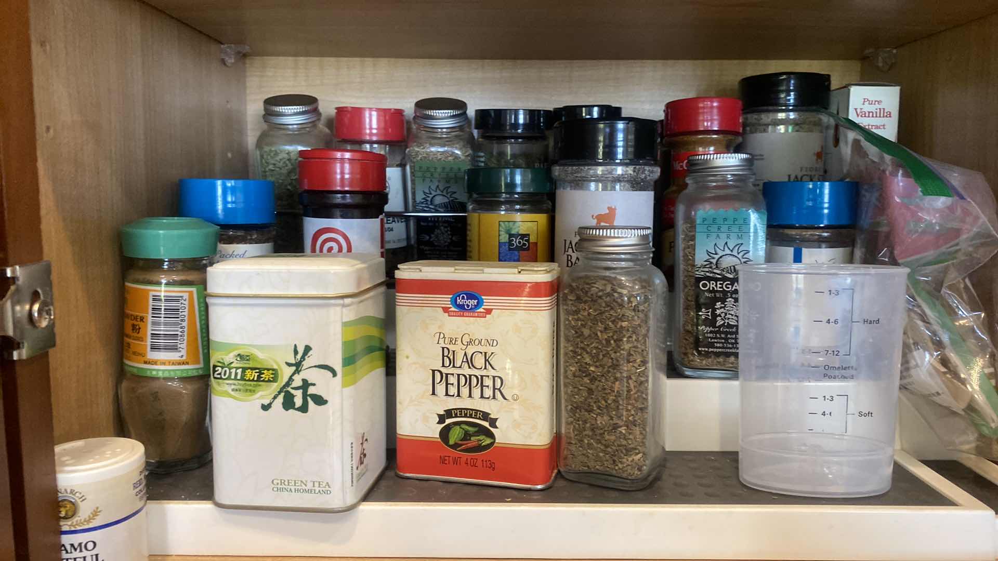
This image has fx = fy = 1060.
Q: Work out how far the spice jar with silver lid located at (612, 359) is from the camera's viewpoint.
A: 45.2 cm
Q: Work out how far the glass jar with green cap located at (166, 341) is from the camera's viewpoint.
A: 47.2 cm
Q: Work out how far pixel (613, 474) is from the camera's viewpoint.
A: 46.1 cm
Q: Work out how far pixel (22, 361) is from the camera's viewpoint.
A: 37.9 cm
Q: Work out how far pixel (224, 354) is from the camera's viewpoint.
A: 44.0 cm
Q: Work out how far pixel (974, 387) is from the camera's viewpoint.
A: 48.6 cm
